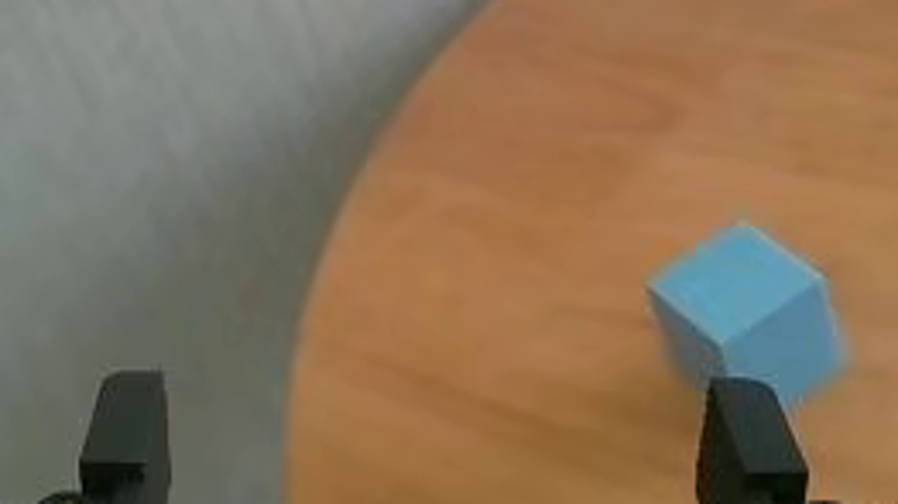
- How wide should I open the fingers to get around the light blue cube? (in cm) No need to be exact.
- about 4 cm
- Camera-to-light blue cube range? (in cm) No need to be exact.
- about 31 cm
